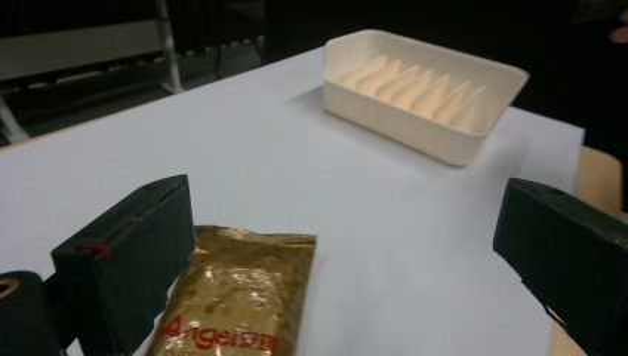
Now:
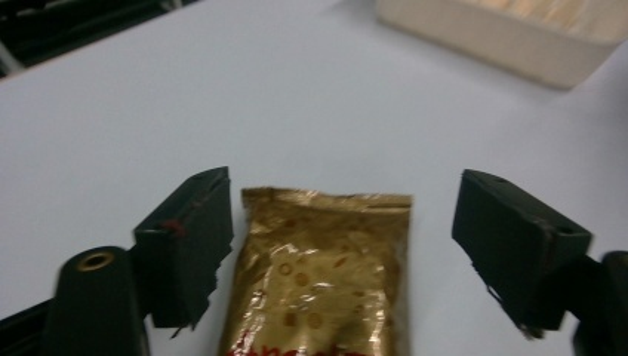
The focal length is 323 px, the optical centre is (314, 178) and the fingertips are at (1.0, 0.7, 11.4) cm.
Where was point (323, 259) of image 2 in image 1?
[241, 272]
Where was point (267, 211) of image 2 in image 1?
[208, 240]
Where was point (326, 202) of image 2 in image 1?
[255, 238]
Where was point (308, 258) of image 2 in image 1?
[231, 271]
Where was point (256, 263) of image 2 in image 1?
[193, 273]
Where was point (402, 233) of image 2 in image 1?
[307, 261]
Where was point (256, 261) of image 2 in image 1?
[193, 272]
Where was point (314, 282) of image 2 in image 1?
[232, 286]
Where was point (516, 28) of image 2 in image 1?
[417, 122]
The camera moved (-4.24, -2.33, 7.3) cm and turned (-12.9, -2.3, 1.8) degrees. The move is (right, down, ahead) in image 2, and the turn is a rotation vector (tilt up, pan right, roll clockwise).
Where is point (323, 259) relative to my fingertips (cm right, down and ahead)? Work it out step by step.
In image 1: (241, 272)
Lens distortion: small
Without the rotation = (241, 272) rotated by (12.9, 2.3, -1.8) degrees = (259, 198)
Shift in x = 259 − 323 = -64 px
Pixels from centre = 259 − 314 = -55 px
Depth = (focal length × move right − pixels from centre × move ahead) / shift = (323 × (-4.24) − (-55) × 7.3) / (-64) = (-1369.52 − (-401.5)) / (-64) = -968.02 / (-64) = 15.1 cm
Right of the camera = (x − centre x) × depth / focal length = (323 − 314) × 15.1 / 323 = 0.4 cm
Down from the camera = (y − centre y) × depth / focal length = (259 − 178) × 15.1 / 323 = 3.8 cm
From the fingertips = (right, down, depth) − fingertips = (0.4, 3.8, 15.1) − (1.0, 0.7, 11.4) = (-0.6, 3.1, 3.7) cm
Between the fingers? no
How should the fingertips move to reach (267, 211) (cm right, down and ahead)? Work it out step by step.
In image 1: (208, 240)
Lens distortion: small
Without the rotation = (208, 240) rotated by (12.9, 2.3, -1.8) degrees = (225, 169)
Shift in x = 225 − 267 = -42 px
Pixels from centre = 225 − 314 = -89 px
Depth = (focal length × move right − pixels from centre × move ahead) / shift = (323 × (-4.24) − (-89) × 7.3) / (-42) = (-1369.52 − (-649.7)) / (-42) = -719.82 / (-42) = 17.1 cm
Right of the camera = (x − centre x) × depth / focal length = (267 − 314) × 17.1 / 323 = -2.5 cm
Down from the camera = (y − centre y) × depth / focal length = (211 − 178) × 17.1 / 323 = 1.7 cm
From the fingertips = (right, down, depth) − fingertips = (-2.5, 1.7, 17.1) − (1.0, 0.7, 11.4) = (-3.5, 1.0, 5.7) cm
Between the fingers? no
